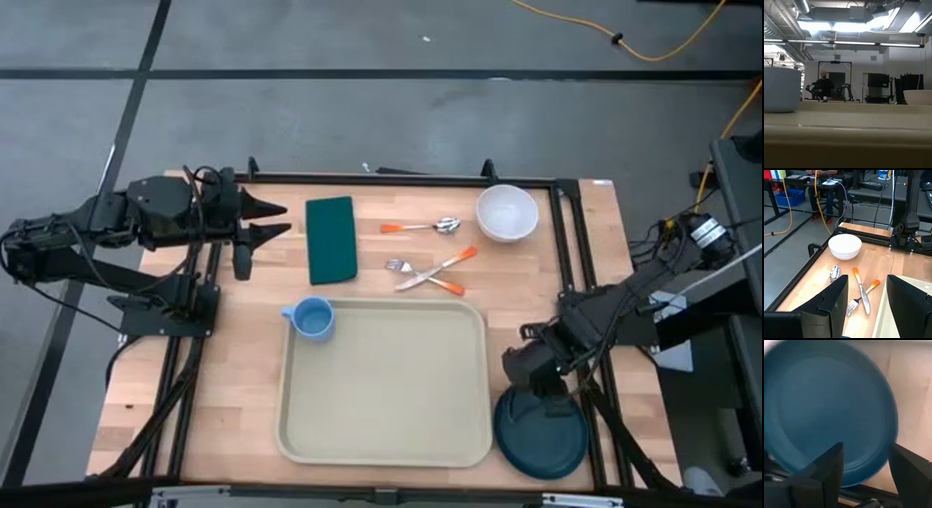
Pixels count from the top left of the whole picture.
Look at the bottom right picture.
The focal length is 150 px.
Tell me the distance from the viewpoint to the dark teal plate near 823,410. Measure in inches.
7.8 inches
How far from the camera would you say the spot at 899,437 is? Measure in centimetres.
19.2 centimetres
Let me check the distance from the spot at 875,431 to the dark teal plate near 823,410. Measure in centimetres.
7.2 centimetres
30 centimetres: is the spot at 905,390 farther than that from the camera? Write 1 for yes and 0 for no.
0
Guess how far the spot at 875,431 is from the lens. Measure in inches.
7.2 inches
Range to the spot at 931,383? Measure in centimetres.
15.9 centimetres
